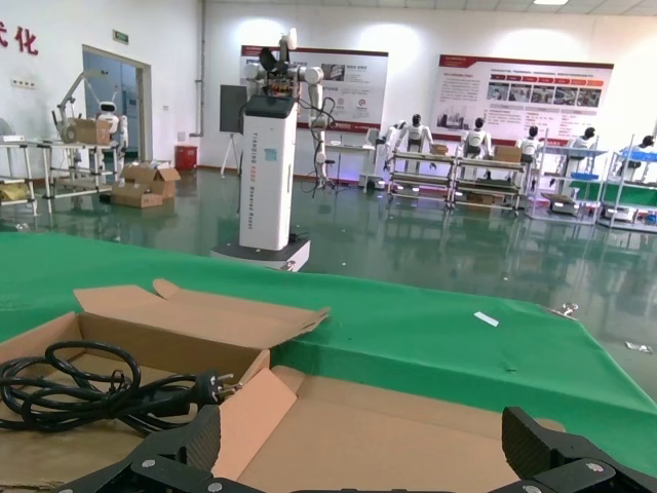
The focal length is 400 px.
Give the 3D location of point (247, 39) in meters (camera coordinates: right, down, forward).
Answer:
(-1.320, -3.339, 6.371)

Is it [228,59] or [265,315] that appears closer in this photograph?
[265,315]

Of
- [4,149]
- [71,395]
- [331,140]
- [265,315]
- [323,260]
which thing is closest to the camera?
[71,395]

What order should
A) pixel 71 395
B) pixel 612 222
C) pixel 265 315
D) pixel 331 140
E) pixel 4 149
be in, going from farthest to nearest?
pixel 331 140, pixel 612 222, pixel 4 149, pixel 265 315, pixel 71 395

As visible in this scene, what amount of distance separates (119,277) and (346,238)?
3259mm

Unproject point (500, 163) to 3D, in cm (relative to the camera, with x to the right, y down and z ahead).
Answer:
(226.0, -113.3, 533.3)

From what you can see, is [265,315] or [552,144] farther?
[552,144]

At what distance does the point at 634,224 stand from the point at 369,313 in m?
5.97

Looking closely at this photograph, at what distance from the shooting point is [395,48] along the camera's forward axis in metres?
6.00

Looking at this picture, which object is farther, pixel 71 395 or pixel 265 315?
pixel 265 315

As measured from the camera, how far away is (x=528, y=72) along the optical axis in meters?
5.75

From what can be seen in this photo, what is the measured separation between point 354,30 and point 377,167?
2.10 metres

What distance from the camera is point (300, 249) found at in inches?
109.25

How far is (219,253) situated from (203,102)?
512.8 centimetres

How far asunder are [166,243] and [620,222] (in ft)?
17.98

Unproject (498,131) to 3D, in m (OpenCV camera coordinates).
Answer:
(2.518, -1.756, 6.010)

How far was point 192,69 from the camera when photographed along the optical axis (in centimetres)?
665.3

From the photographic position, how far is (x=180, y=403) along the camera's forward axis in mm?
357

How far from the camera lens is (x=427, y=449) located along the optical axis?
1.227 ft

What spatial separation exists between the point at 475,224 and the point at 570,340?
453.1 centimetres

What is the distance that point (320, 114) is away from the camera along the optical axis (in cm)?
290.7

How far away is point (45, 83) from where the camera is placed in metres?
4.64

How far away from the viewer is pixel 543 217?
546.1cm
